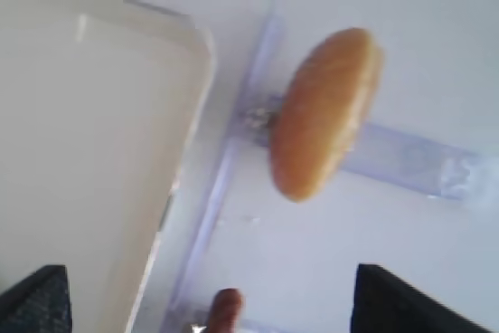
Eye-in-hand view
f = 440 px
> relative position of the bun @ (333, 86) wrt fingertips in gripper coords
[A] left by 56 mm, up by 43 mm, forward by 103 mm [B] right by 56 mm, up by 43 mm, forward by 103 mm [C] left by 56 mm, down by 43 mm, forward by 103 mm [D] right by 56 mm, down by 43 mm, forward by 103 mm
[B] right by 56 mm, up by 43 mm, forward by 103 mm
